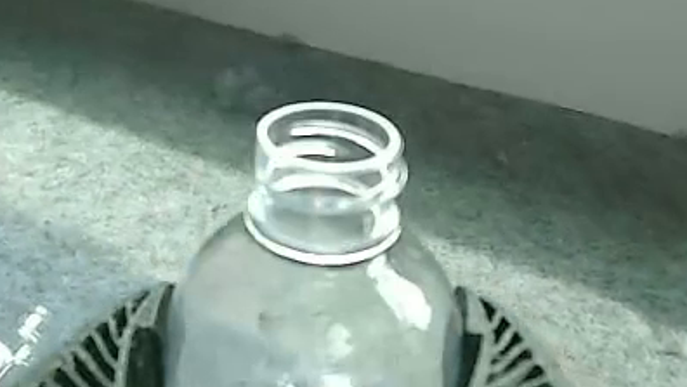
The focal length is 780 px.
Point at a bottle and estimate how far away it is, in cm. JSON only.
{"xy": [314, 321], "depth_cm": 10.8}
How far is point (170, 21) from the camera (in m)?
0.56
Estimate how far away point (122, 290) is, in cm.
32.9
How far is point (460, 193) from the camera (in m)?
0.39
